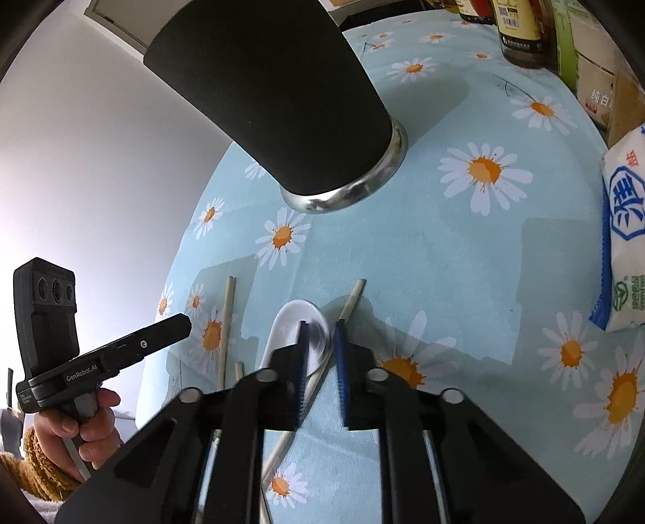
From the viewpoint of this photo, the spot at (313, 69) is 0.10 m away.
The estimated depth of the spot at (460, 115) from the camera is 0.14 m.
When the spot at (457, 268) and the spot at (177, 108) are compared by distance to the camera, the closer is the spot at (457, 268).
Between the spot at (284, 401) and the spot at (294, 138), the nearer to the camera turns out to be the spot at (284, 401).
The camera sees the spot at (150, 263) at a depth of 1.13 m.
